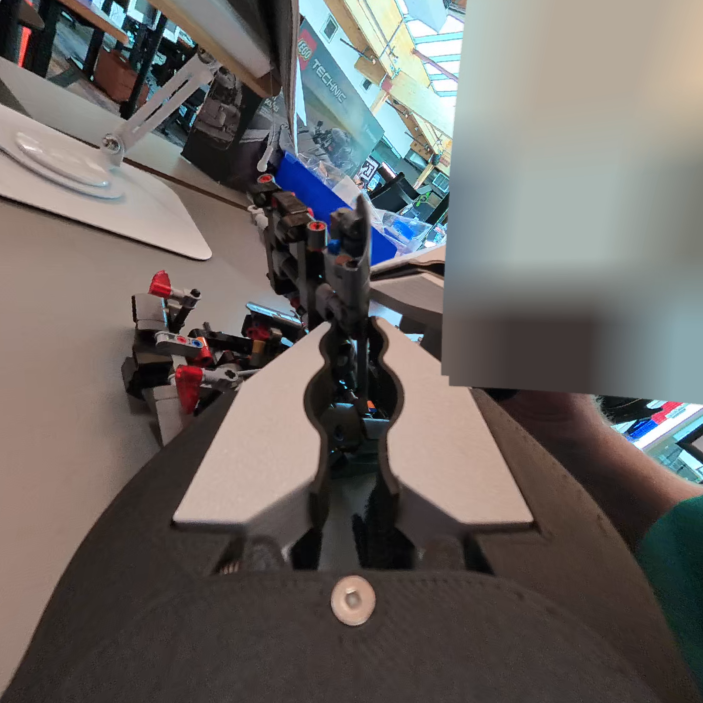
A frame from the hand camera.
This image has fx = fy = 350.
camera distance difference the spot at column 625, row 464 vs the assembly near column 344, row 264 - 13.8 centimetres
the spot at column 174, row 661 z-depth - 4.3 centimetres
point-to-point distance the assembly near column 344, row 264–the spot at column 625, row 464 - 27.3 centimetres
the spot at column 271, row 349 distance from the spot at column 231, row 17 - 25.9 centimetres
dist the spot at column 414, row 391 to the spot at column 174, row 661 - 6.9 centimetres
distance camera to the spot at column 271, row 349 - 19.0 centimetres
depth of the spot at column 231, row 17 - 26.4 centimetres
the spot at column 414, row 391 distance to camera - 9.3 centimetres
